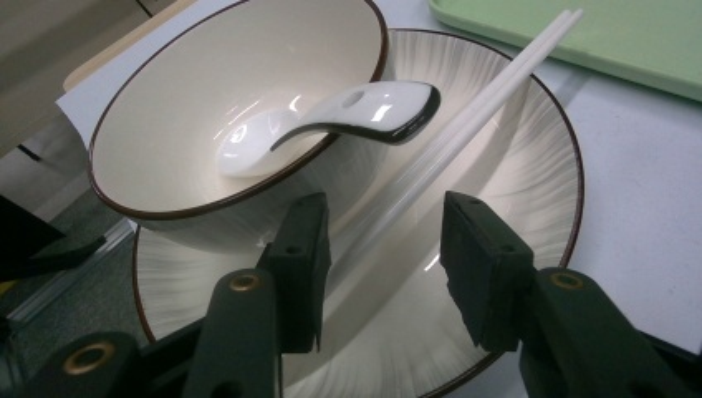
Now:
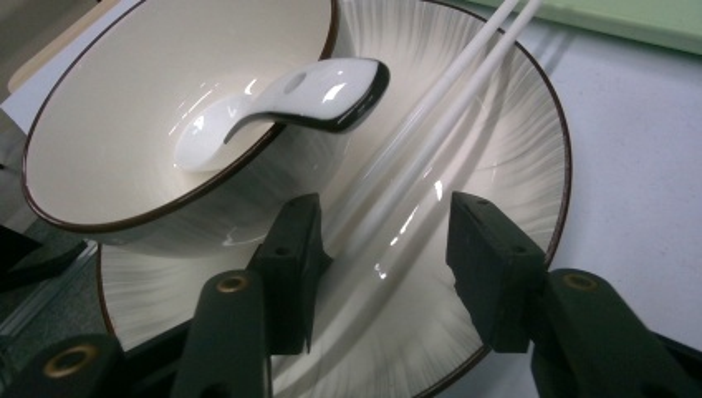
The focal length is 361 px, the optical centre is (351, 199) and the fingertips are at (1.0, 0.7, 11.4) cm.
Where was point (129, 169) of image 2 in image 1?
[176, 168]
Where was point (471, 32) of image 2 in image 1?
[497, 68]
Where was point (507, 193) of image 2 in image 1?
[521, 219]
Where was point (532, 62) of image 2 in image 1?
[553, 100]
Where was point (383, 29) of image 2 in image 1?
[415, 59]
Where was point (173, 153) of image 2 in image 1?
[214, 158]
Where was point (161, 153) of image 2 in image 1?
[205, 156]
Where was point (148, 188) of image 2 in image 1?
[192, 187]
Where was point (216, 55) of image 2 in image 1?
[265, 71]
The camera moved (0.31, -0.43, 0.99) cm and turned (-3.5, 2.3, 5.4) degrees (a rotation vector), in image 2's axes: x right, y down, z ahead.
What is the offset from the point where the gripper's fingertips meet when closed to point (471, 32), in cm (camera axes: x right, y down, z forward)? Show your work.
Match in image 1: (497, 68)
Lens distortion: small
Without the rotation = (497, 68) rotated by (3.5, -2.3, -5.4) degrees = (470, 32)
Disparity in x = 470 - 471 = -1 px, too small to triangulate
Estimated depth: about 14.6 cm
Right of the camera = (x - centre x) * depth / focal length = (471 - 351) * 14.6 / 361 = 4.9 cm
Down from the camera = (y - centre y) * depth / focal length = (32 - 199) * 14.6 / 361 = -6.8 cm
From the fingertips = (right, down, depth) - fingertips = (4.9, -6.8, 14.6) - (1.0, 0.7, 11.4) = (3.9, -7.5, 3.2) cm
Between the fingers? no
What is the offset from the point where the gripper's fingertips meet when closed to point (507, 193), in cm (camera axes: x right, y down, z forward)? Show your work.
Match in image 1: (521, 219)
Lens distortion: small
Without the rotation = (521, 219) rotated by (3.5, -2.3, -5.4) degrees = (504, 182)
Disparity in y = 182 - 193 = -11 px
Pixels from centre = 182 - 199 = -17 px
Depth = (focal length * move down - pixels from centre * move ahead) / disparity = (361 * (-0.43) - (-17) * 0.99) / (-11) = (-155.23 - (-16.83)) / (-11) = -138.4 / (-11) = 12.6 cm
Right of the camera = (x - centre x) * depth / focal length = (507 - 351) * 12.6 / 361 = 5.4 cm
Down from the camera = (y - centre y) * depth / focal length = (193 - 199) * 12.6 / 361 = -0.2 cm
From the fingertips = (right, down, depth) - fingertips = (5.4, -0.2, 12.6) - (1.0, 0.7, 11.4) = (4.4, -0.9, 1.2) cm
Between the fingers? maybe
